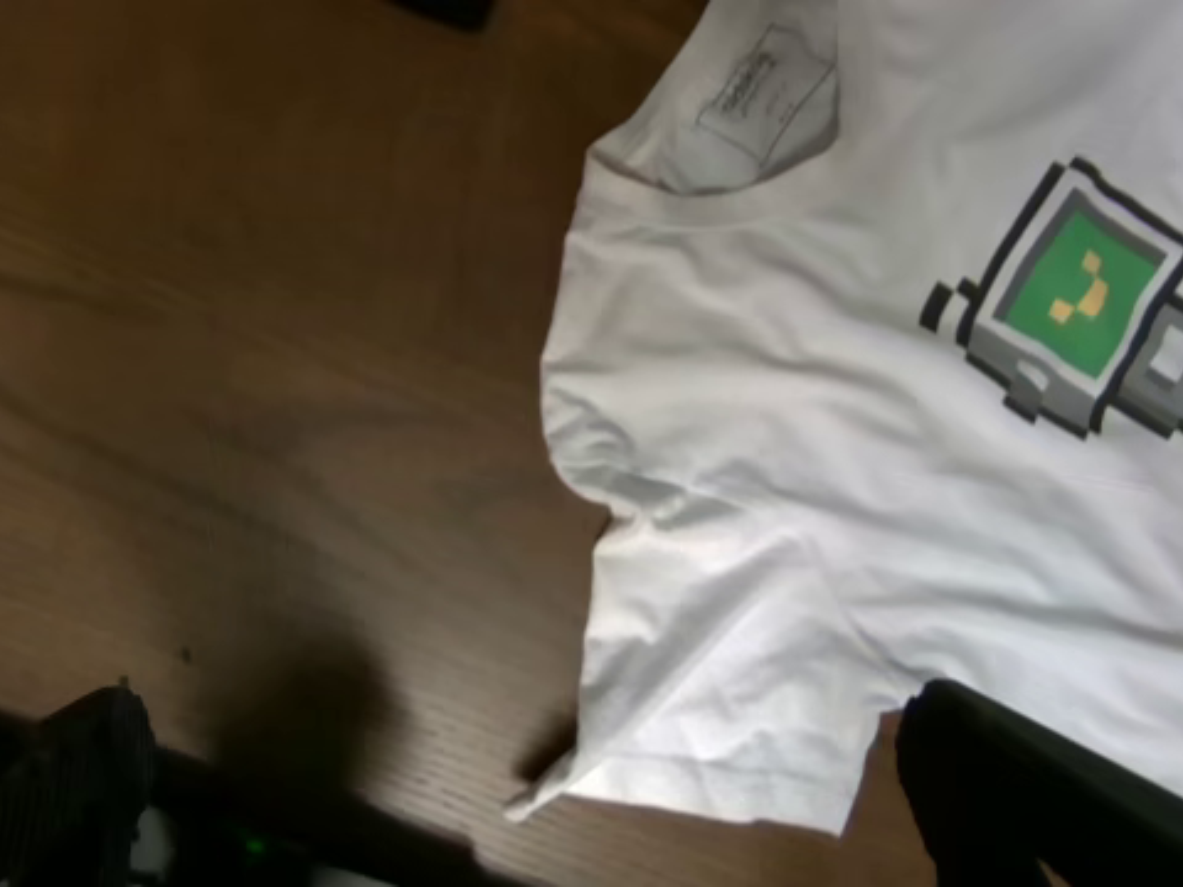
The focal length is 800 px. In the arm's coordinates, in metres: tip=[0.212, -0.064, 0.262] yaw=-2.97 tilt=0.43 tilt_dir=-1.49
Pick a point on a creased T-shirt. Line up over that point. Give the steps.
Creased T-shirt: at (930, 368)
Spot straight below the gripper: (499, 501)
Offset right in the picture ≈ 0.190 m
Offset up in the picture ≈ 0.061 m
Picture right, in the arm's axes = (cos(yaw), sin(yaw)) = (cos(-2.97), sin(-2.97)) = (-0.985, -0.171)
Picture up, in the arm's axes = (-sin(yaw), cos(yaw)) = (0.171, -0.985)
Move = offset right × picture right + offset up × picture up = 0.190 × (-0.985, -0.171) + 0.061 × (0.171, -0.985) = (-0.177, -0.093) m
Target = tip + move = (0.212, -0.064) + (-0.177, -0.093) = (0.035, -0.157) m
Length of the move = √((-0.177)² + (-0.093)²) = 0.200 m
Already lined up (within 0.02 m)? 0.200 ≥ 0.02, so no
